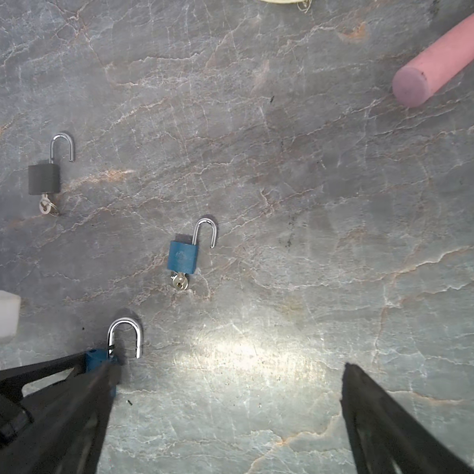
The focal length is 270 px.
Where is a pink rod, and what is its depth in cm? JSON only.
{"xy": [458, 44], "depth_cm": 16.6}
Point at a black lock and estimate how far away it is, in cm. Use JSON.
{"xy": [43, 178], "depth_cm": 27.7}
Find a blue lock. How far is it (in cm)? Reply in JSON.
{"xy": [183, 256], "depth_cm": 23.5}
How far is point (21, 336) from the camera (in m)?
0.296
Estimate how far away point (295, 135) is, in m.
0.220
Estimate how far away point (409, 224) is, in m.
0.199
